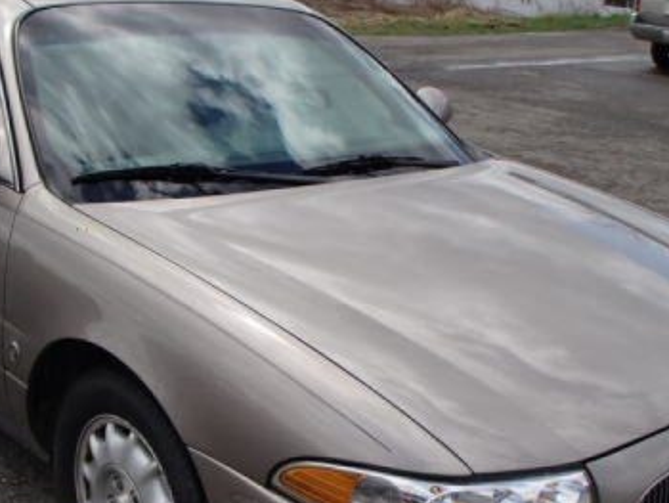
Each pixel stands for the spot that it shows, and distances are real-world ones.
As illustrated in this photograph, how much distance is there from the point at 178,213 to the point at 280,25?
1212 millimetres

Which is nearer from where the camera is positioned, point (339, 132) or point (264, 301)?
point (264, 301)

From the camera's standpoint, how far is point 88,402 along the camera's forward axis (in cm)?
259

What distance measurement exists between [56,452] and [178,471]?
0.58 meters

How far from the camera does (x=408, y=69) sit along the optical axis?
45.6 ft

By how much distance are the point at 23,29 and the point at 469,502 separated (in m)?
2.03

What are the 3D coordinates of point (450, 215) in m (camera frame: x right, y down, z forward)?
(0.33, -0.10, 3.04)

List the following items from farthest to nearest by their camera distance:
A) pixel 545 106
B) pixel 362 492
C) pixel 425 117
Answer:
pixel 545 106 > pixel 425 117 > pixel 362 492

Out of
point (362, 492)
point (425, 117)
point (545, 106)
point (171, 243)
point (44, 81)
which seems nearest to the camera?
point (362, 492)

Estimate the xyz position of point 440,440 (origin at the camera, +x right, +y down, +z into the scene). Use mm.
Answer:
(206, 367, 2061)

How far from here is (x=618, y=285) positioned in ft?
9.06

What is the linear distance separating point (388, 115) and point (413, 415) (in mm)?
1756

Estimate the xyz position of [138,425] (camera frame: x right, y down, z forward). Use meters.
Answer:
(-0.45, 0.40, 2.44)

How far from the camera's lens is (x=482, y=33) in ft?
64.1

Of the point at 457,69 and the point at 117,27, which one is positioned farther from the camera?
the point at 457,69

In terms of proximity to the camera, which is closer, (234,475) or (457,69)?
(234,475)

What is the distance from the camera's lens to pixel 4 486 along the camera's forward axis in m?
3.30

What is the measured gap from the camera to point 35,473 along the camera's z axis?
11.1 feet

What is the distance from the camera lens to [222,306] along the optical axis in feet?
7.76

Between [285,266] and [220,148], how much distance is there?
2.21 ft

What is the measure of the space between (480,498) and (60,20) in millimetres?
2047

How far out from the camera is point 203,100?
3.20 metres

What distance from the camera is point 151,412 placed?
7.87 feet
